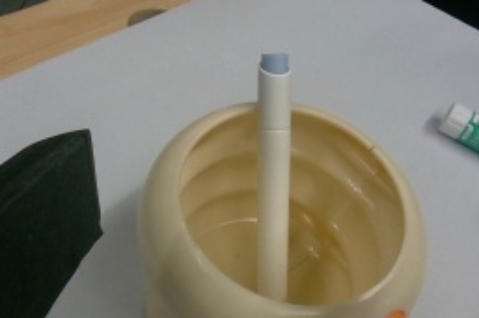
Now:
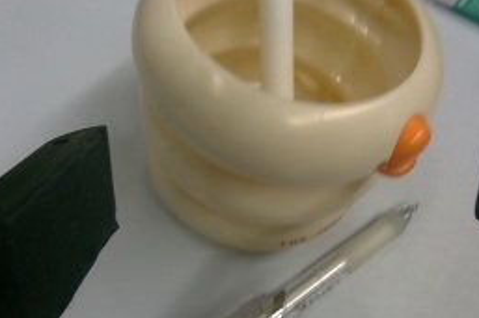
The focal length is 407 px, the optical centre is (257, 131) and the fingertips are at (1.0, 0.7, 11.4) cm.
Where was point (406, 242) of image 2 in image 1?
out of view
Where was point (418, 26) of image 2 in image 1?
[402, 206]
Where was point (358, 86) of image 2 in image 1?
[354, 237]
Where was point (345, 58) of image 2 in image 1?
[341, 210]
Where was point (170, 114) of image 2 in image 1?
[165, 291]
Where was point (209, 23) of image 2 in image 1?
[214, 172]
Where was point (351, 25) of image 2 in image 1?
[346, 183]
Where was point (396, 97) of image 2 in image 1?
[377, 291]
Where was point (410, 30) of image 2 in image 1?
[397, 209]
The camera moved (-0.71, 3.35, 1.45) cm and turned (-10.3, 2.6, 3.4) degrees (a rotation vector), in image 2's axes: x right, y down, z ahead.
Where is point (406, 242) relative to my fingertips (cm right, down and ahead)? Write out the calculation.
Match in image 1: out of view, so can't triangulate
Depth by eye: about 19.7 cm
Right of the camera: about 7.3 cm
Down from the camera: about 5.5 cm
Offset = (right, down, depth) - fingertips = (7.3, 5.5, 19.7) - (1.0, 0.7, 11.4) = (6.3, 4.8, 8.3) cm
Is that point where the fingertips would close? no
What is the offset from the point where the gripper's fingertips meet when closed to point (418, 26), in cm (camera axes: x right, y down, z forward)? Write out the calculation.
Match in image 1: (402, 206)
Lens distortion: small
With the camera's turn undone = (402, 206) rotated by (10.3, -2.6, -3.4) degrees = (381, 124)
Parallax in y = 124 - 26 = 98 px
Pixels from centre = 124 - 131 = -7 px
Depth = (focal length * move down - pixels from centre * move ahead) / parallax = (407 * 3.35 - (-7) * 1.45) / 98 = (1363.45 - (-10.15)) / 98 = 1373.6 / 98 = 14.0 cm
Right of the camera = (x - centre x) * depth / focal length = (418 - 257) * 14.0 / 407 = 5.5 cm
Down from the camera = (y - centre y) * depth / focal length = (26 - 131) * 14.0 / 407 = -3.6 cm
Offset = (right, down, depth) - fingertips = (5.5, -3.6, 14.0) - (1.0, 0.7, 11.4) = (4.5, -4.3, 2.6) cm
Is that point where the fingertips would close? no
